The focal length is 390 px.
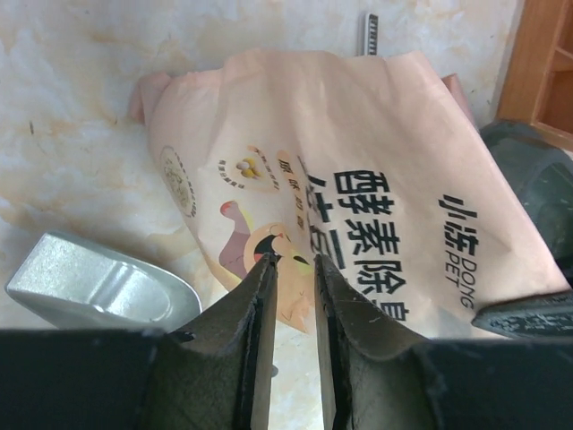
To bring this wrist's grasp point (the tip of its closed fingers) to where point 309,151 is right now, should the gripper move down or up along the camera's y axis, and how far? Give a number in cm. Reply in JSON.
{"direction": "up", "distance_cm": 4.7}

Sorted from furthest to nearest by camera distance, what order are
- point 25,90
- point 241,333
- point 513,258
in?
point 25,90, point 513,258, point 241,333

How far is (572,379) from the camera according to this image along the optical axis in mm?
31

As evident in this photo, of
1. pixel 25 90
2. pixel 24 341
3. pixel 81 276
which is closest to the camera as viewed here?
pixel 24 341

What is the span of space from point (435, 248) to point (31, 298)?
0.273 m

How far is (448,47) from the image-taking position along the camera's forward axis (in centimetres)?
42.1

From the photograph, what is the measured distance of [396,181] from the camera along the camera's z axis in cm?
16.3

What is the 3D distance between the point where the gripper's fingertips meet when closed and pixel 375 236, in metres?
0.048

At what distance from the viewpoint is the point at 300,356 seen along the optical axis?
0.423 metres

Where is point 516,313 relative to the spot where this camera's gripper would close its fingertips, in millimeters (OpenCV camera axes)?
(89, 20, 3)

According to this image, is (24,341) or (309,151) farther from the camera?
(309,151)

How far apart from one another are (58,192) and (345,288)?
267 mm

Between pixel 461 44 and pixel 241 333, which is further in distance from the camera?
pixel 461 44

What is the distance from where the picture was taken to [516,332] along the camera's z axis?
6.37 inches

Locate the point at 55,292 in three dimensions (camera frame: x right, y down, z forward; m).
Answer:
(-0.172, 0.058, 0.291)

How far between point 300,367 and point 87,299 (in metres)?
0.232

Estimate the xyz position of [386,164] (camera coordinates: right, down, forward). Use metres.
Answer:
(0.042, -0.021, 0.161)

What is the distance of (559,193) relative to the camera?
1.626 feet

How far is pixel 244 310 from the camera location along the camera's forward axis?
0.092 meters

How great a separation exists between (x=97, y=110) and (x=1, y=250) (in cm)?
12.5

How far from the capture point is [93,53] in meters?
0.285

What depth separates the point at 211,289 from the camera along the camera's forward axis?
0.363 meters

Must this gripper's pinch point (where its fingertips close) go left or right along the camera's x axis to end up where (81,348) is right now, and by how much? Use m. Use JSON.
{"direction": "left", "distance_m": 0.021}

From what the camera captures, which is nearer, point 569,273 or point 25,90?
point 569,273

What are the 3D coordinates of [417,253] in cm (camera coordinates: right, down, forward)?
(6.0, 1.7, 17.4)

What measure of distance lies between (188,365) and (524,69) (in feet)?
1.740

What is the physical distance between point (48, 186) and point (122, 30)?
12.9 centimetres
